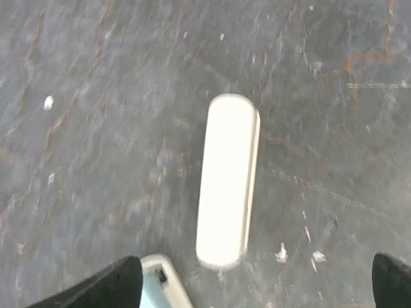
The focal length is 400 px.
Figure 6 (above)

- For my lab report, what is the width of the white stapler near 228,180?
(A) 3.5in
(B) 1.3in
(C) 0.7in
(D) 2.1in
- B
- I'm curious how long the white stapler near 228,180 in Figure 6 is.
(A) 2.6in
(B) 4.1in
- B
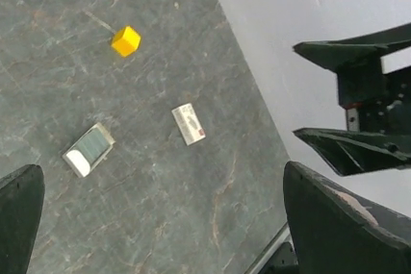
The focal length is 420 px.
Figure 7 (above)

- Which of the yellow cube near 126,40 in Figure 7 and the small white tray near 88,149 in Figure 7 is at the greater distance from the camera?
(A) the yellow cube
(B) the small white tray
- A
